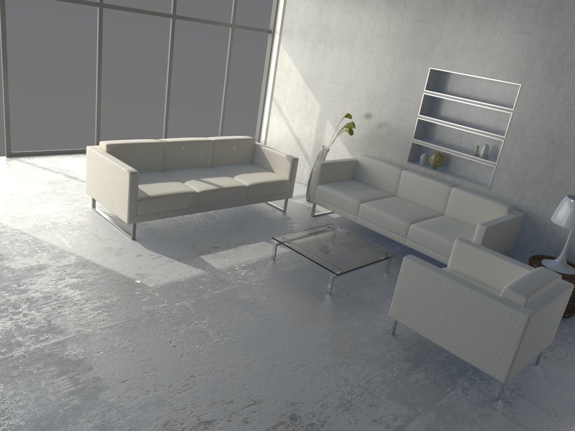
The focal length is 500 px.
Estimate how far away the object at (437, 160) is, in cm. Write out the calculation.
Opposite edges: (436, 152), (436, 168)
Physical span ~ 17.3 cm
Span in the image = 168 - 152 = 16 px
Depth = focal length * physical span / span in the image = 500 * 17.3 / 16 = 540.6 cm
